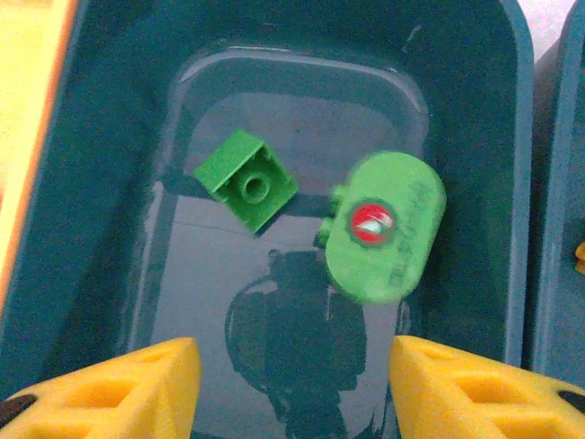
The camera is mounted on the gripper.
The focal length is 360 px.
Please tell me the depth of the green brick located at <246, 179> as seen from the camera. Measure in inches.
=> The green brick located at <246, 179> sits about 6.3 in away.
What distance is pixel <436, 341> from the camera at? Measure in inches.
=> Pixel <436, 341> sits about 5.9 in away.
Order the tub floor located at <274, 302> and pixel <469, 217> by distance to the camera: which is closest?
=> Pixel <469, 217>, I think.
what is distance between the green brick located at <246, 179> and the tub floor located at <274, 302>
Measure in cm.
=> Around 6.1 cm.
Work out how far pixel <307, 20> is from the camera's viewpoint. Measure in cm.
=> 17.0 cm, roughly.
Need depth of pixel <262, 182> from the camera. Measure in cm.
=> I'd estimate 16.5 cm.
